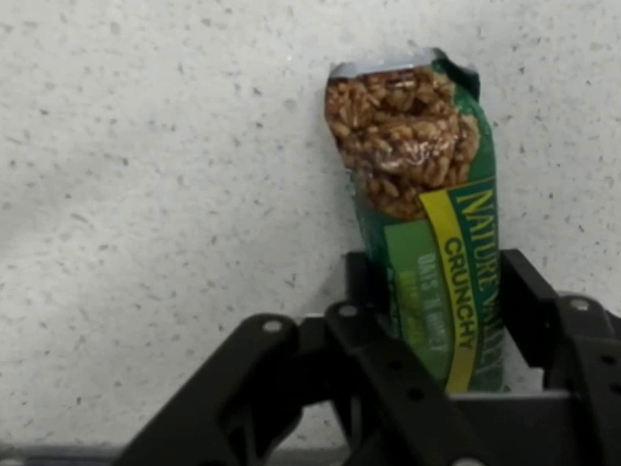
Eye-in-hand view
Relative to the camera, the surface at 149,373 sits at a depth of 7.1 in.
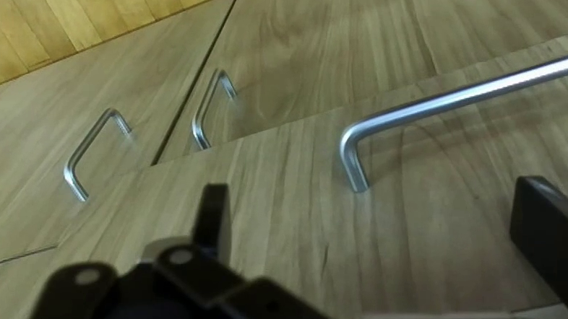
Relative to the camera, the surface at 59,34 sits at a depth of 38.2 in.
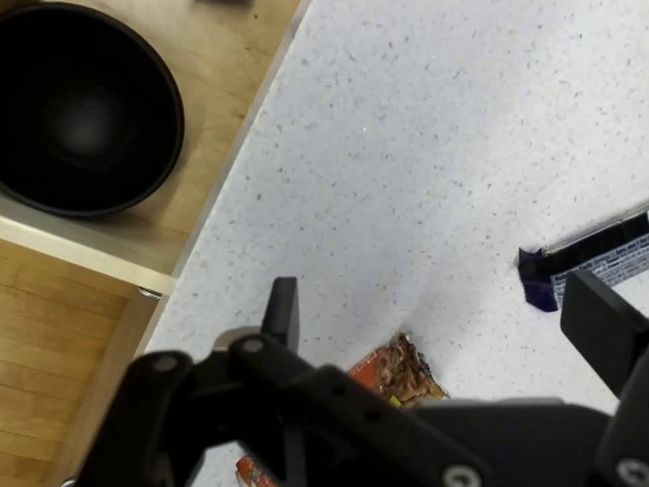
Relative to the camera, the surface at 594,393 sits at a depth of 13.3 in.
